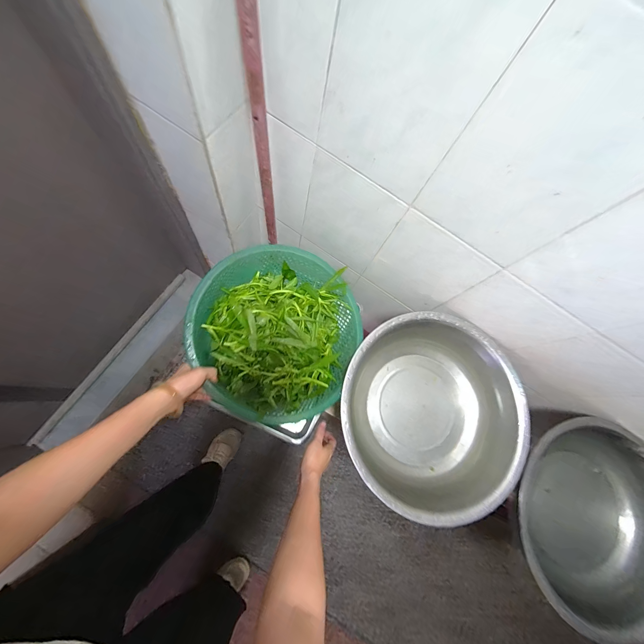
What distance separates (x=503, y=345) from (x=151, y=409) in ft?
2.389

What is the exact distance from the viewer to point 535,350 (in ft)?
2.074

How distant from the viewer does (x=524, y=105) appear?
1.036 ft

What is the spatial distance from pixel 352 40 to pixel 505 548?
164.6cm

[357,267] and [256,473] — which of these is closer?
[357,267]

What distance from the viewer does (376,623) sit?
103.8cm

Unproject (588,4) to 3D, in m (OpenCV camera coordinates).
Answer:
(0.222, -0.264, 0.239)

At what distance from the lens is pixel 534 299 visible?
52.6cm

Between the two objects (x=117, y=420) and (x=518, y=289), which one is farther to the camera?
(x=518, y=289)

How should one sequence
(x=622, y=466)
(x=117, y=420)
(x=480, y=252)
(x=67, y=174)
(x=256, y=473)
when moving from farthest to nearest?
1. (x=256, y=473)
2. (x=622, y=466)
3. (x=67, y=174)
4. (x=480, y=252)
5. (x=117, y=420)

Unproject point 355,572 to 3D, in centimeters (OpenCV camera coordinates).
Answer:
(12.4, 93.5, 107.1)

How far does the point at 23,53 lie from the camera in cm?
43.2

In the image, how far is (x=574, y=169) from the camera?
13.15 inches

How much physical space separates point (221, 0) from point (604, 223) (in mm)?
564

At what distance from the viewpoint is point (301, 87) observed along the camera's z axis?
0.439 meters

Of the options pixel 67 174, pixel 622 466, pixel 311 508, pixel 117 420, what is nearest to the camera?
pixel 117 420

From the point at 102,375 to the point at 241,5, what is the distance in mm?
1136

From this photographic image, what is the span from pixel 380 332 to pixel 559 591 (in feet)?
2.181

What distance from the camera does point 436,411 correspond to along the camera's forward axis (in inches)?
27.99

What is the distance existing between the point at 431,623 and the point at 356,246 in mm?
1403

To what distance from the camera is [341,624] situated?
100.9cm

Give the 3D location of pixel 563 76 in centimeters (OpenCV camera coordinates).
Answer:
(23.7, -24.1, 28.2)

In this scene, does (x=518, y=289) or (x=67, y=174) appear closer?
(x=518, y=289)
